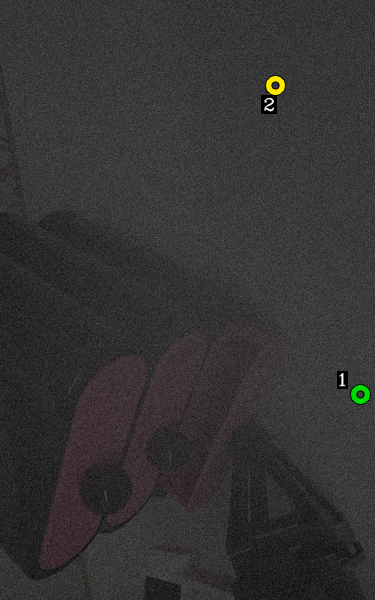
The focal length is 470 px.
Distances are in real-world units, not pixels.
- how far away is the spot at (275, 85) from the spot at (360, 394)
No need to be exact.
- about 22 cm
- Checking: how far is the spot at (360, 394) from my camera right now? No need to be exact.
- about 33 cm
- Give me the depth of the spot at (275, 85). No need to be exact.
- about 34 cm
